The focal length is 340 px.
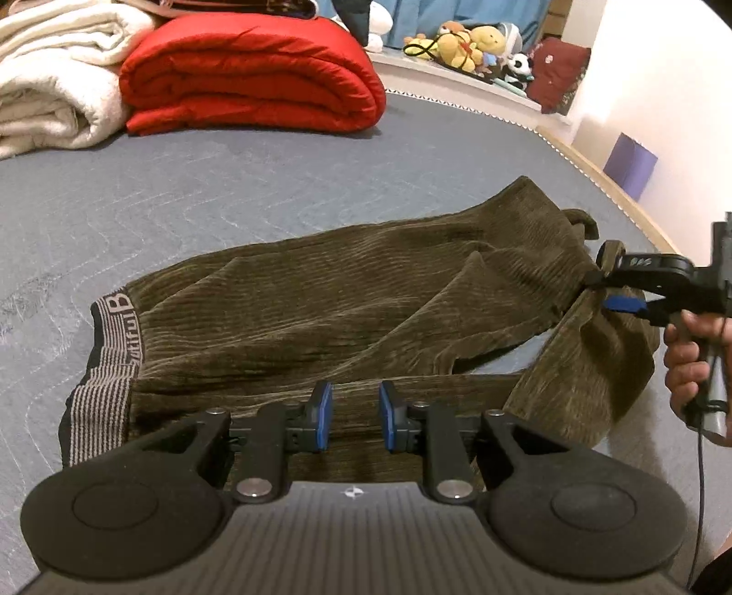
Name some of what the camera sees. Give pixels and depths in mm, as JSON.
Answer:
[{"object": "grey mattress", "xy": [137, 196], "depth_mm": 437}, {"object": "rolled red quilt", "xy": [247, 73], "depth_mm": 542}, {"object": "purple box", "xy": [631, 165], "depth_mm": 982}]

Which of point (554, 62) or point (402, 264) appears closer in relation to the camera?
point (402, 264)

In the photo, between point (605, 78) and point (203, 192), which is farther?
point (605, 78)

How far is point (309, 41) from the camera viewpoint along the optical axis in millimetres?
496

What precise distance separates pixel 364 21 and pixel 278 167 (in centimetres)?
51.3

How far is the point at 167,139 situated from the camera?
59.3 centimetres

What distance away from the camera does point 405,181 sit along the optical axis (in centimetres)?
60.3

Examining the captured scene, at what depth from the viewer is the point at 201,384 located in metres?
0.221

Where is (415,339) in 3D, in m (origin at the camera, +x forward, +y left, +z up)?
(0.308, -0.053, -0.026)

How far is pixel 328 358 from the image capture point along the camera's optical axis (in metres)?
0.292

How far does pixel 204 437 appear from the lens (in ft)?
0.250

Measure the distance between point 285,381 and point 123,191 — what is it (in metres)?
0.455

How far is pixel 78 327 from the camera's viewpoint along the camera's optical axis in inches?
10.73

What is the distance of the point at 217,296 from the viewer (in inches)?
12.37

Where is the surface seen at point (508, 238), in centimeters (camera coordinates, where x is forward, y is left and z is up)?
(49.0, -23.7, 11.5)

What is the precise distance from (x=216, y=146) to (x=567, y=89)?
1504mm

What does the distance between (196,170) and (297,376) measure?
446 mm

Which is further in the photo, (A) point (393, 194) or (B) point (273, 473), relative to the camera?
(A) point (393, 194)
